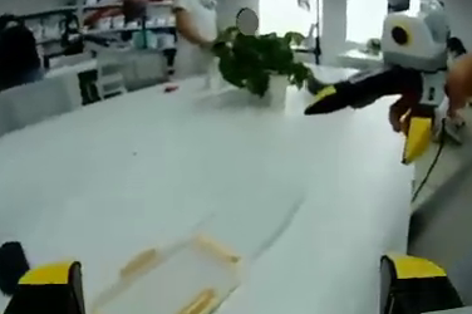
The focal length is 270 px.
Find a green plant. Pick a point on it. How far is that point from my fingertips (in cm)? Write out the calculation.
Where the fingertips would meet: pixel (227, 242), depth ~ 12.4 cm
Green plant: pixel (252, 59), depth ~ 89.1 cm
Forward = object depth - fingertip depth = 89.1 - 12.4 = 76.7 cm
Right of the fingertips ~ 7.3 cm
Down from the fingertips ~ -32.6 cm
Total distance = sqrt(forward**2 + right**2 + down**2) = sqrt(76.7**2 + 7.3**2 + (-32.6)**2) = 83.7 cm
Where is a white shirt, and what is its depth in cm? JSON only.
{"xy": [193, 59], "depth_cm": 171.8}
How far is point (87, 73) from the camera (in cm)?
262.0
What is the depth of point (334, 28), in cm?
469.5
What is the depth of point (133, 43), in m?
4.263
